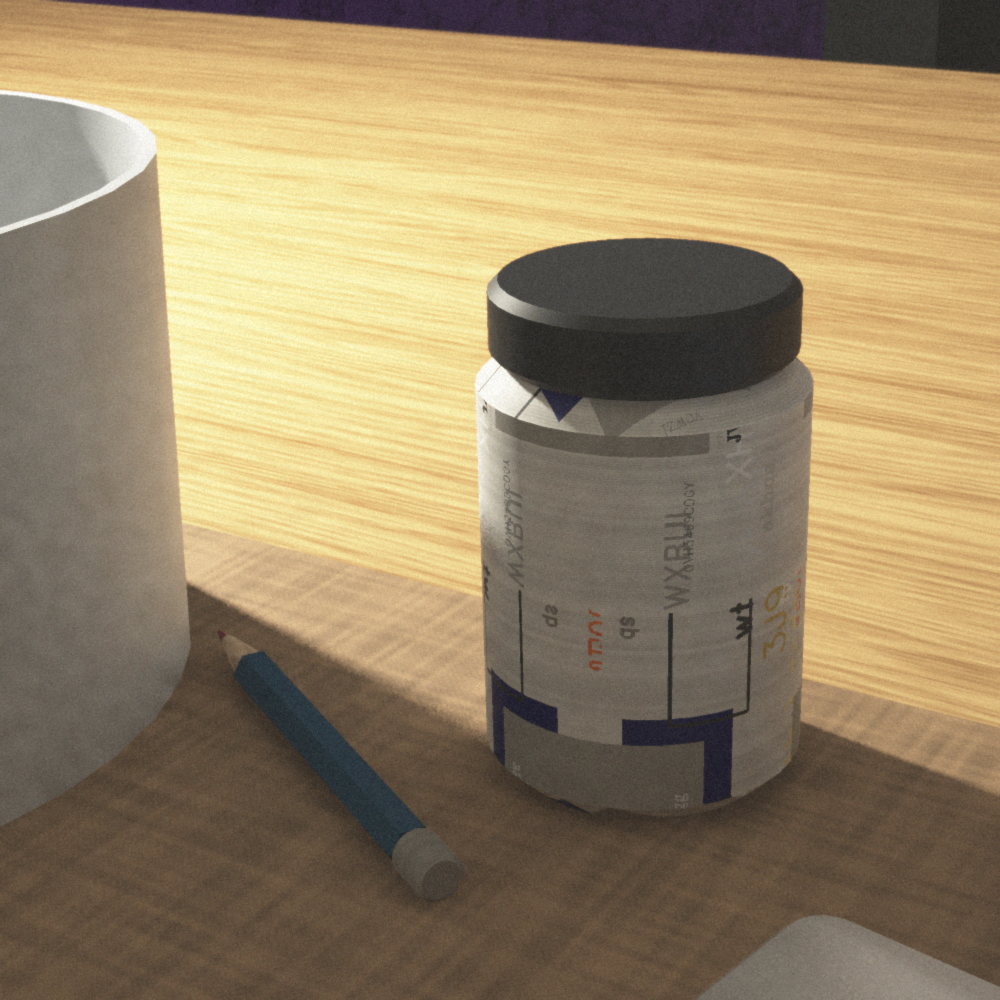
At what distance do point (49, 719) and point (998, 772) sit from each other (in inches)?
7.40

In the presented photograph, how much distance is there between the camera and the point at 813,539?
1.602ft

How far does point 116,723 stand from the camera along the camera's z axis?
392 millimetres

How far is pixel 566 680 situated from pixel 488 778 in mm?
40

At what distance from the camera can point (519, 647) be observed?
1.173ft

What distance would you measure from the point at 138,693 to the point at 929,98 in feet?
2.456

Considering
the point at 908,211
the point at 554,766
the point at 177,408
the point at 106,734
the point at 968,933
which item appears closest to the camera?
the point at 968,933

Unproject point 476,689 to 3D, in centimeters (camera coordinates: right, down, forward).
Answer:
(-0.5, 4.2, 41.6)

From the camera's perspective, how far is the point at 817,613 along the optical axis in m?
0.448

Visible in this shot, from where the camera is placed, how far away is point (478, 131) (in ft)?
3.213

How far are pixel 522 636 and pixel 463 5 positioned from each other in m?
2.693

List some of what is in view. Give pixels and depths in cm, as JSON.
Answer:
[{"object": "jar", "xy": [644, 522], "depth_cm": 33.5}]

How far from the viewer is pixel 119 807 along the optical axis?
14.75 inches

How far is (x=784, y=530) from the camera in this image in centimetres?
34.8

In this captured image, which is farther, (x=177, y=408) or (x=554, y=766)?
(x=177, y=408)

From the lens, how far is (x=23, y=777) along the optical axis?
37.1 cm

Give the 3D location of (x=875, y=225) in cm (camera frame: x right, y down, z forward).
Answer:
(15.5, -11.3, 78.1)

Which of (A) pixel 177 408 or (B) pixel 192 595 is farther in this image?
(A) pixel 177 408
